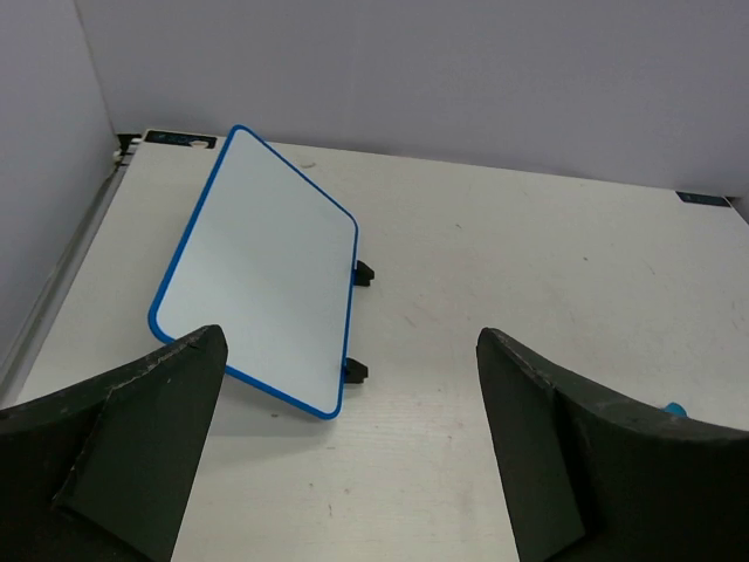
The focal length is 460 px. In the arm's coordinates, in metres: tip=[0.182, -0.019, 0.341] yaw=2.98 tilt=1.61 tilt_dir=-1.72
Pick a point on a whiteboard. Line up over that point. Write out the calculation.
Whiteboard: pixel (261, 268)
Going straight down, the gripper lands at: (291, 555)
Gap right in the picture ≈ -0.064 m
Gap up in the picture ≈ 0.236 m
Picture right, in the arm's axes = (cos(yaw), sin(yaw)) = (cos(2.98), sin(2.98)) = (-0.987, 0.161)
Picture up, in the arm's axes = (-sin(yaw), cos(yaw)) = (-0.161, -0.987)
Move = gap right · picture right + gap up · picture up = -0.064 · (-0.987, 0.161) + 0.236 · (-0.161, -0.987) = (0.025, -0.243) m
New position = tip + move = (0.182, -0.019) + (0.025, -0.243) = (0.207, -0.262) m
Distance to move = √(0.025² + (-0.243)²) = 0.244 m
Lined up already (within 0.02 m)? 0.244 ≥ 0.02, so no
